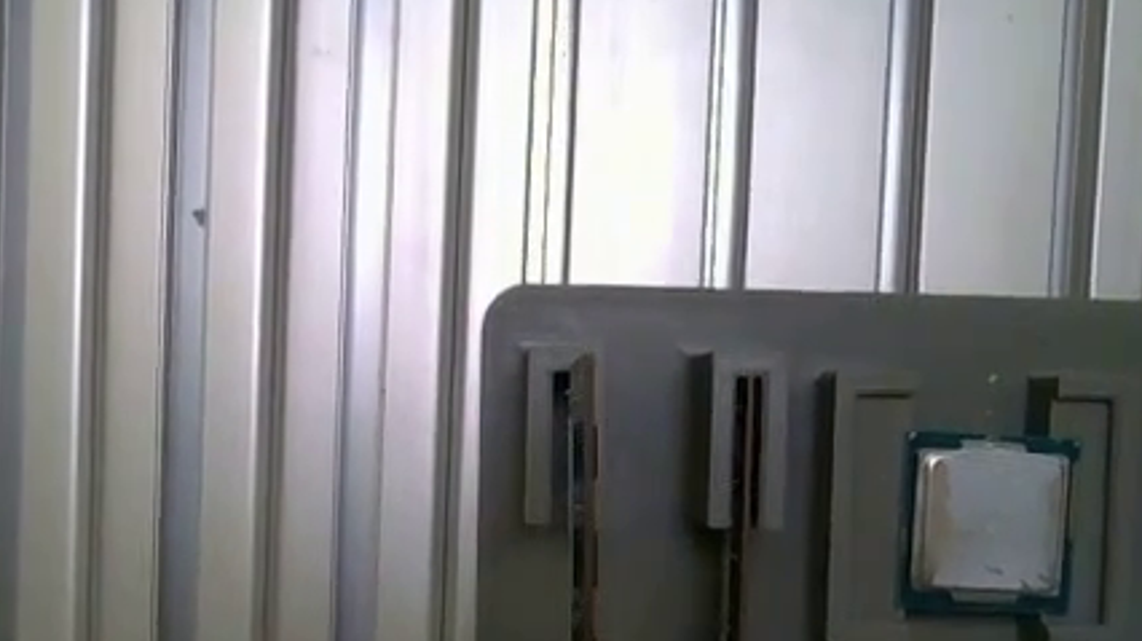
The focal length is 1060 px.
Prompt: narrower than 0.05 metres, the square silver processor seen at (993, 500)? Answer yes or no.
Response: Yes

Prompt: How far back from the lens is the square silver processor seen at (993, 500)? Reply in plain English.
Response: The distance from the camera to the square silver processor seen at (993, 500) is 0.215 metres.

